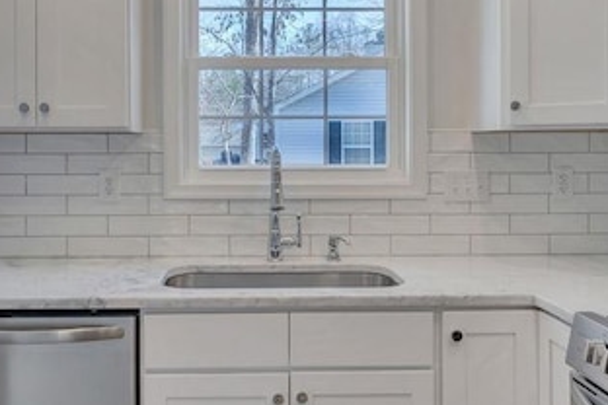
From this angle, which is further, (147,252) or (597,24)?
(147,252)

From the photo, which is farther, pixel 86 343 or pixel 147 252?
pixel 147 252

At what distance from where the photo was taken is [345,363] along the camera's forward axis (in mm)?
2013

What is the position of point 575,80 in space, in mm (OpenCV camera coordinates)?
(854, -387, 2162)

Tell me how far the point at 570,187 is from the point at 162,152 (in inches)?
61.1

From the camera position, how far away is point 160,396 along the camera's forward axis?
6.52 ft

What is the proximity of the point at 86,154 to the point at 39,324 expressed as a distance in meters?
0.78

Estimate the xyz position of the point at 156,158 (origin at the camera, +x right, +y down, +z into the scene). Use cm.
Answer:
(-56, -17, 256)

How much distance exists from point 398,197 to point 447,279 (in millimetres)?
499

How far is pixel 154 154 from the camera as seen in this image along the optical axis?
255 centimetres

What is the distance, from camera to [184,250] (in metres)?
2.58

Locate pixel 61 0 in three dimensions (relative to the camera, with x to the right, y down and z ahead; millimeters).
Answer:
(-806, -668, 2182)

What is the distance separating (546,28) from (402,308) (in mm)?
1017

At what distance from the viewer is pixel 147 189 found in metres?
2.56

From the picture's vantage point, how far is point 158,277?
7.34ft

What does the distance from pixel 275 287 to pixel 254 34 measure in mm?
990

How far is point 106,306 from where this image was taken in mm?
1945

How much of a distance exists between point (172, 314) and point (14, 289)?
49 centimetres

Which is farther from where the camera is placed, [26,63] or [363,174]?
[363,174]

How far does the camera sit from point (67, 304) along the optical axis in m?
1.93

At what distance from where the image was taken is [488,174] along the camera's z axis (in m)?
2.64
